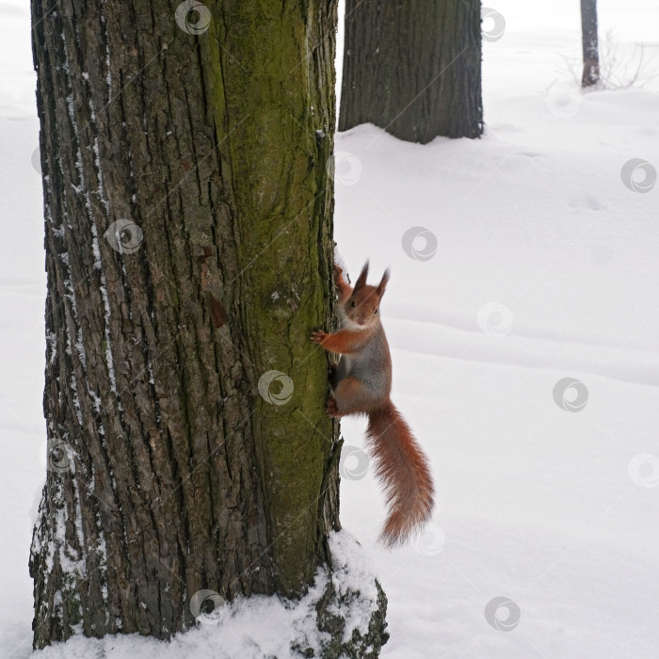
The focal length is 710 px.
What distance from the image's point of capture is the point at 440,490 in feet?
10.0

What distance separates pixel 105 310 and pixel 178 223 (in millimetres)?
275

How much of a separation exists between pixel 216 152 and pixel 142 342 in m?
0.46

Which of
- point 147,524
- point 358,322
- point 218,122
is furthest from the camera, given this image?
point 358,322

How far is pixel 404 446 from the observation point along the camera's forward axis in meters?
2.25

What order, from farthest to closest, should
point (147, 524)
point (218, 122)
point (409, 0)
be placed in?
point (409, 0), point (147, 524), point (218, 122)

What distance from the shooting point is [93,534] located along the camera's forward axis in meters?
1.85

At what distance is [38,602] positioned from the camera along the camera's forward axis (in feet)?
6.44

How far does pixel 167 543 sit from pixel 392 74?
16.1ft

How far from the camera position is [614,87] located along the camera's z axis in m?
10.1

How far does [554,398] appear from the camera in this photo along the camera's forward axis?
383cm

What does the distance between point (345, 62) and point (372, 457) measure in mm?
4559

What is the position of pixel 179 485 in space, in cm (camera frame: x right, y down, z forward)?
(-37, 38, 176)

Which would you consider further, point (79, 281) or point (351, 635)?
point (351, 635)

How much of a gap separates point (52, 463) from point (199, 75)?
108 cm

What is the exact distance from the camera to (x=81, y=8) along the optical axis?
1396mm

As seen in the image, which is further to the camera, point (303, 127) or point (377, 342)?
point (377, 342)

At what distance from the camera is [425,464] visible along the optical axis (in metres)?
2.28

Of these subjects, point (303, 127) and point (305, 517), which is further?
point (305, 517)

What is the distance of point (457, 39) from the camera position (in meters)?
5.70

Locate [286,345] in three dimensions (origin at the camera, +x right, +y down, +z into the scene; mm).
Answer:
(-105, 38, 1744)

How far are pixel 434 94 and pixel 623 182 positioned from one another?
167 cm

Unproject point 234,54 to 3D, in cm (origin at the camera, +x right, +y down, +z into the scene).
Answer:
(-19, -56, 146)
